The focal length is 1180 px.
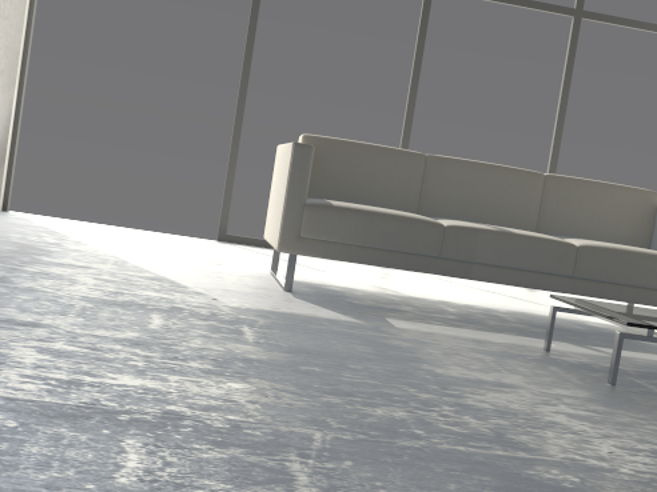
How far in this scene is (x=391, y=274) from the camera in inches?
264

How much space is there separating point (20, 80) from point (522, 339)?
3.88m

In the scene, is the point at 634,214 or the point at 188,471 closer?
the point at 188,471

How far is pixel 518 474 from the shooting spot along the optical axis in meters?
2.04

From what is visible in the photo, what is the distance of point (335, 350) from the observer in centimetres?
326

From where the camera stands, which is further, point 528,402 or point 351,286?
point 351,286

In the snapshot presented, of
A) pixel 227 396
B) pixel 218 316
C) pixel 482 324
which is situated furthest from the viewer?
pixel 482 324

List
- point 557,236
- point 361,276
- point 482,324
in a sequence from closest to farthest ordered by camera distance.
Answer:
point 482,324, point 557,236, point 361,276

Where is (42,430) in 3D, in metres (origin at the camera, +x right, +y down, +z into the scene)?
(-0.45, 0.29, 1.87)

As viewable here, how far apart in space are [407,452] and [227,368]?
2.35 feet

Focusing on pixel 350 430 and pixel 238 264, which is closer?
pixel 350 430

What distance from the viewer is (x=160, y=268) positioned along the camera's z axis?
4890mm

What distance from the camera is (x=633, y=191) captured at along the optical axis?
5476mm

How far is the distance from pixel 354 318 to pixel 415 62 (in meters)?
3.46

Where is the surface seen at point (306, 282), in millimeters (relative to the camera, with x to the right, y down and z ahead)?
(-97, 162, 5306)

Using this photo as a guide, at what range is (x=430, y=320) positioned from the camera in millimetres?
4435

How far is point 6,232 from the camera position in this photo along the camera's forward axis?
5.51 m

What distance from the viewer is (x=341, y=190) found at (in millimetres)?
5310

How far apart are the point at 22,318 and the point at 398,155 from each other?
264cm

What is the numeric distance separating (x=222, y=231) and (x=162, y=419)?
5163 mm

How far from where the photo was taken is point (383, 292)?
536cm

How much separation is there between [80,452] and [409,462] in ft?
1.86

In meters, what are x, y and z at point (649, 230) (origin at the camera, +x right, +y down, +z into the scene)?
(1.51, -0.08, 5.50)
